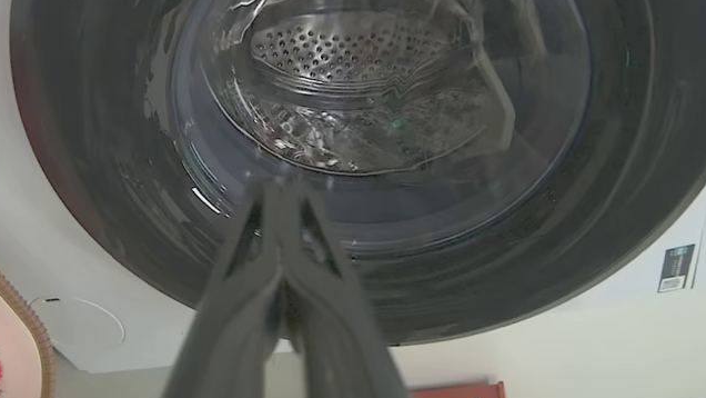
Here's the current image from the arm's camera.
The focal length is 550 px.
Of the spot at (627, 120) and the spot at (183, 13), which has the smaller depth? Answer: the spot at (183, 13)
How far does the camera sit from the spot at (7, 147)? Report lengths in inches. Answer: 15.8 inches
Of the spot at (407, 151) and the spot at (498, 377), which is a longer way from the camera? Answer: the spot at (498, 377)
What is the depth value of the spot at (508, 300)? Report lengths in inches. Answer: 19.3 inches
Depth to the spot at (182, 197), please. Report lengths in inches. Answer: 16.9 inches
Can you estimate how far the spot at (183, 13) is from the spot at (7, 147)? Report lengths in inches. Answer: 7.9 inches
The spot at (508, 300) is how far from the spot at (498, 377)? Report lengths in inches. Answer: 45.7 inches
